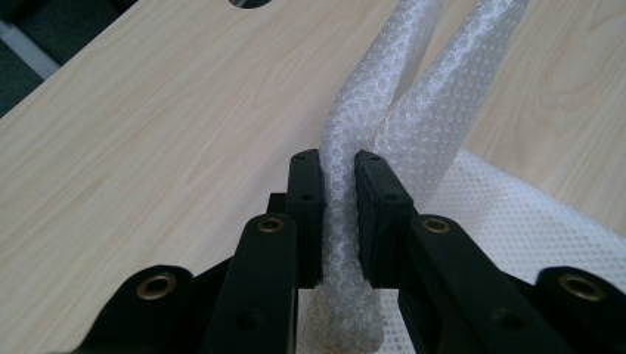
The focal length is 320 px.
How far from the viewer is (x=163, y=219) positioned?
219mm

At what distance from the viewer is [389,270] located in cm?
8.3

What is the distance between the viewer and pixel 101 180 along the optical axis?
0.232 meters

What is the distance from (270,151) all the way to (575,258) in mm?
203

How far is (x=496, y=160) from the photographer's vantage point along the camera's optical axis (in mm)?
216

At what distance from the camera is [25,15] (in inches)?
46.42

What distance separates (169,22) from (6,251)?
0.215 m

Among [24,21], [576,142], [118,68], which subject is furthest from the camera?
[24,21]

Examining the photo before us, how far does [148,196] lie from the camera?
0.225m

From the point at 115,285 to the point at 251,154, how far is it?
0.123m

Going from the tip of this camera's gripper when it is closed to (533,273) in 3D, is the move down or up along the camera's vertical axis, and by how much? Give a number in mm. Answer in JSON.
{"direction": "down", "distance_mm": 55}

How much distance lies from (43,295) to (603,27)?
448 mm

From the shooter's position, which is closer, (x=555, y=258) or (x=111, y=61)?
(x=555, y=258)

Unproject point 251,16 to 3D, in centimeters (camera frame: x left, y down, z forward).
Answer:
(5.3, -14.0, 27.8)

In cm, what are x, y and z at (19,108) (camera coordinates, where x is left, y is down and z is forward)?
(23.9, -5.6, 25.9)

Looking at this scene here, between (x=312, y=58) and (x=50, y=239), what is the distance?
9.09 inches

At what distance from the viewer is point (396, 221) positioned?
79 millimetres

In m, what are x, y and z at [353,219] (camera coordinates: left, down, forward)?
(-0.012, 0.013, 0.099)

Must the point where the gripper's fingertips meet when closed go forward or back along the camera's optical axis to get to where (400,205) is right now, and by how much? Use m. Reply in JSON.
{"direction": "back", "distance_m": 0.034}

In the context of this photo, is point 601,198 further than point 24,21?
No

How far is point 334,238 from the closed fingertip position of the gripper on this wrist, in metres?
0.023

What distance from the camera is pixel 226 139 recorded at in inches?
9.35

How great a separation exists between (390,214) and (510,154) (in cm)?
18.2

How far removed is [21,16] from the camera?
1.178m

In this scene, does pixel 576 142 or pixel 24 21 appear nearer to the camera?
pixel 576 142

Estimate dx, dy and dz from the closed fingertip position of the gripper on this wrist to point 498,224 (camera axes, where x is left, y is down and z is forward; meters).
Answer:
(-0.106, 0.028, 0.088)

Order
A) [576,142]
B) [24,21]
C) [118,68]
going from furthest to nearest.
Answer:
[24,21]
[118,68]
[576,142]
